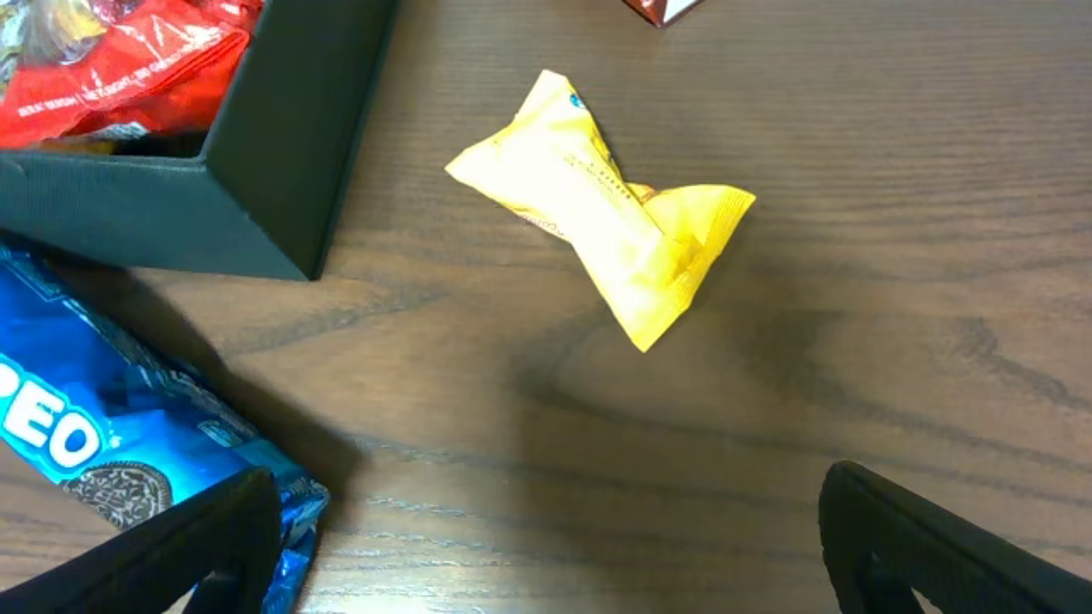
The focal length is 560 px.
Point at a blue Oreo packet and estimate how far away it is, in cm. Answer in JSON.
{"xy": [115, 423], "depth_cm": 16.6}
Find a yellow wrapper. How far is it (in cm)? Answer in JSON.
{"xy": [645, 236], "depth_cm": 18.6}
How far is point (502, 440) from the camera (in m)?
0.200
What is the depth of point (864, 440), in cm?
19.7
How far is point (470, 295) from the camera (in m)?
0.222
